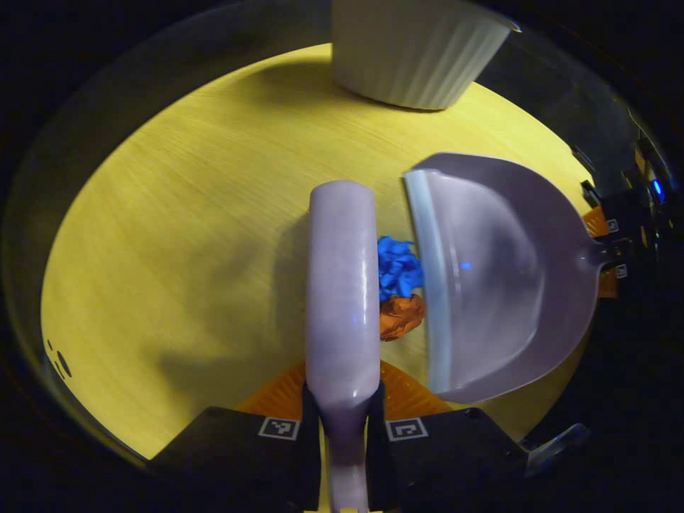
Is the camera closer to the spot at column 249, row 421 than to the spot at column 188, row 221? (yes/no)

Yes

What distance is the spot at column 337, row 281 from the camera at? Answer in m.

Approx. 0.111 metres

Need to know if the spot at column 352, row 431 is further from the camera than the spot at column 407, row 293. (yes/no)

No

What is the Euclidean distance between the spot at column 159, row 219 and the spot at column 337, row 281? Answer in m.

Approx. 0.169 metres

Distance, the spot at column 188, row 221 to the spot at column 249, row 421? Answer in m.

Approx. 0.164 metres

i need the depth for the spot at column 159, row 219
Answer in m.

Approx. 0.149 metres

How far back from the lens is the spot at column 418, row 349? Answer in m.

Approx. 0.147 metres

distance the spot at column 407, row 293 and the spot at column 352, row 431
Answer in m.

Approx. 0.101 metres

